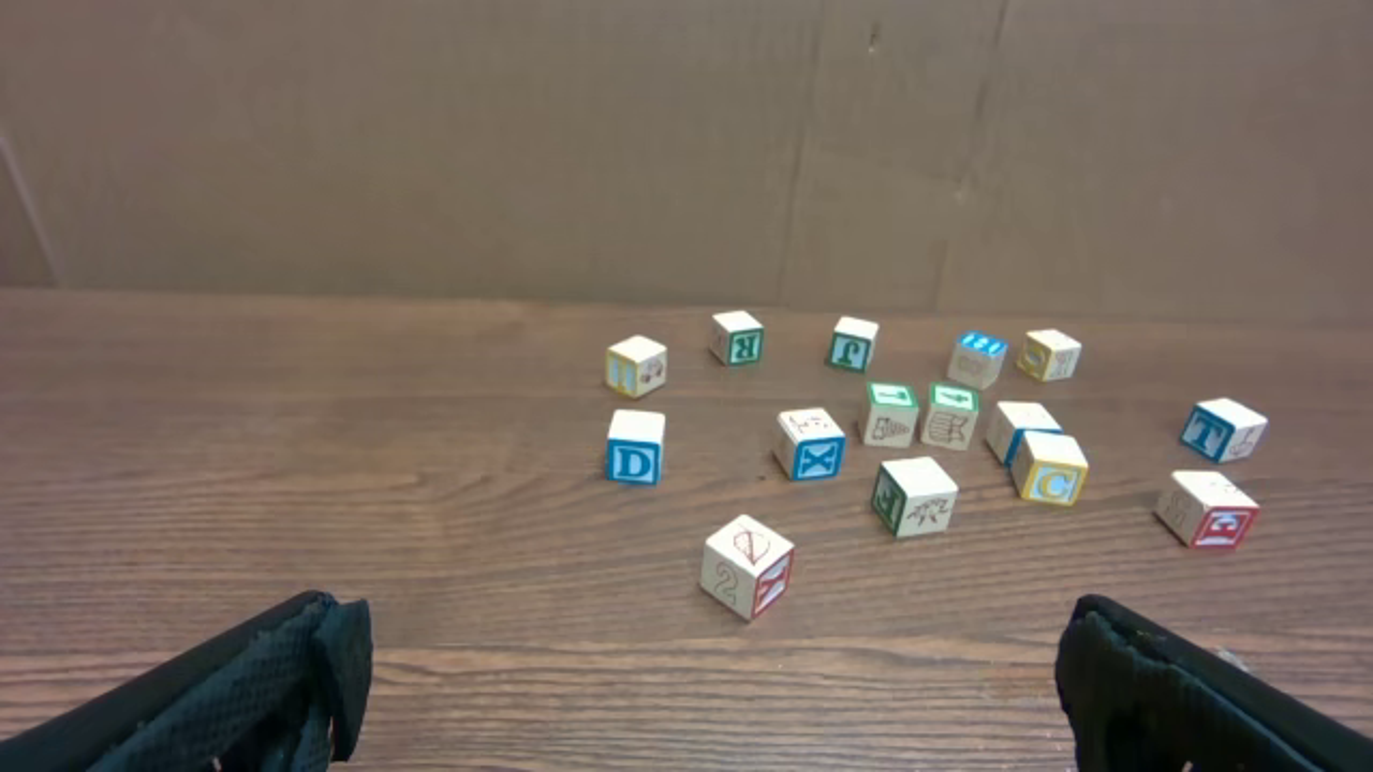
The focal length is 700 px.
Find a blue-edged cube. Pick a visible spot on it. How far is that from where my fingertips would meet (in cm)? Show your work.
Where the fingertips would meet: at (681, 634), depth ~ 9.5 cm
Blue-edged cube: at (636, 427), depth ~ 39.5 cm
Forward = object depth - fingertip depth = 39.5 - 9.5 = 30.0 cm
Right of the fingertips ~ -2.9 cm
Down from the fingertips ~ -1.1 cm
Total distance = sqrt(forward**2 + right**2 + down**2) = sqrt(30.0**2 + (-2.9)**2 + (-1.1)**2) = 30.2 cm
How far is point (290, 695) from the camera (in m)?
0.08
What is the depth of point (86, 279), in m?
0.63
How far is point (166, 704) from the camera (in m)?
0.07
